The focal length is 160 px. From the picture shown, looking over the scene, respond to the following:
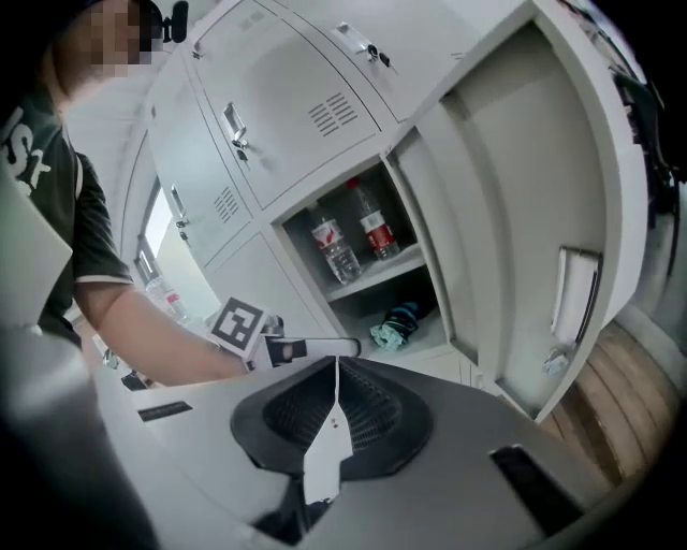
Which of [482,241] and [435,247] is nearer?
[482,241]

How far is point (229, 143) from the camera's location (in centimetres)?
24.9

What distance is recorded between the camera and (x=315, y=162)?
24.4 cm

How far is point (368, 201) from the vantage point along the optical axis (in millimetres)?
383

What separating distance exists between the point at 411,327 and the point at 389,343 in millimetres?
80

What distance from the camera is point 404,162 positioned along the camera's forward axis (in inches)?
7.91

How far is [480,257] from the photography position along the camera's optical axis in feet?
0.503

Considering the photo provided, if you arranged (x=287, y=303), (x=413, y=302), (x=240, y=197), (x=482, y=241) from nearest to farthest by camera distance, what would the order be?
1. (x=482, y=241)
2. (x=240, y=197)
3. (x=287, y=303)
4. (x=413, y=302)

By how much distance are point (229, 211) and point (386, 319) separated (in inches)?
19.09

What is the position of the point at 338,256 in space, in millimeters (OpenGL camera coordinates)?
(-11, 47, -393)

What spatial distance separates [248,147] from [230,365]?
0.381m

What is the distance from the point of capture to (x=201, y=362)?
144 millimetres

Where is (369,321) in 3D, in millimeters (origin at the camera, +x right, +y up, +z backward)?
(97, -168, -573)

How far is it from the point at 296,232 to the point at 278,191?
112 millimetres

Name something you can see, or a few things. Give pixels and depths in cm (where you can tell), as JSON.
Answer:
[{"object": "latch bar", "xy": [575, 297]}, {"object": "umbrella", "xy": [394, 327], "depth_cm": 41.1}, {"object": "door", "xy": [505, 214]}]

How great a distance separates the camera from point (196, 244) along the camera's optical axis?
37.6 cm

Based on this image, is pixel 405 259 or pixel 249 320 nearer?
pixel 249 320

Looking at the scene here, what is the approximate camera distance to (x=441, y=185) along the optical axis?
0.162m
